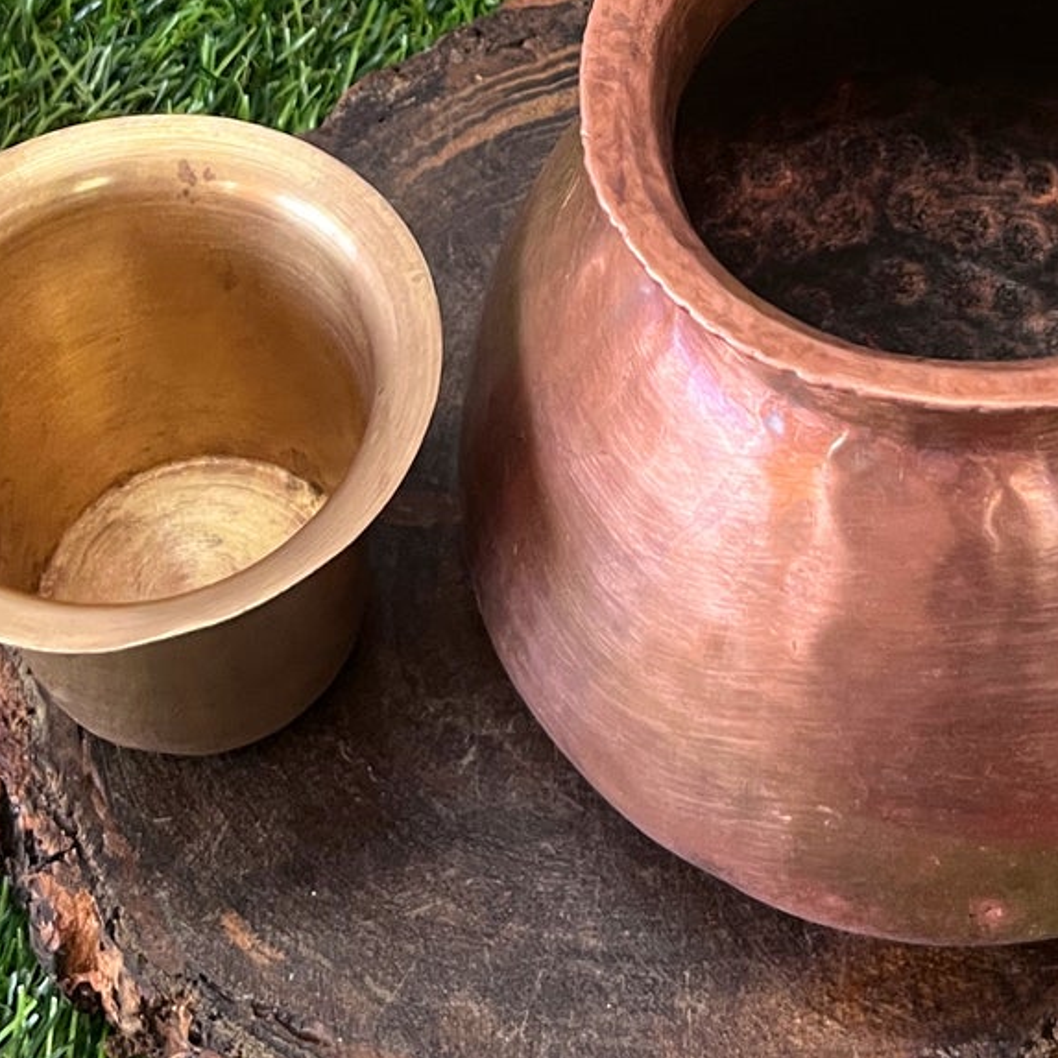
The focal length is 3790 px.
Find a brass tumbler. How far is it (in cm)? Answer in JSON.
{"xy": [137, 416], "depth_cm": 55.2}
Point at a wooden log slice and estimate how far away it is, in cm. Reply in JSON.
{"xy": [525, 924], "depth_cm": 50.2}
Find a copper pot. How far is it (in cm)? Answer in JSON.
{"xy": [946, 497], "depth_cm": 44.7}
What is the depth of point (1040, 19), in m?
0.519
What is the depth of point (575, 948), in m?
0.500
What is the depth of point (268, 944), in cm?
50.1
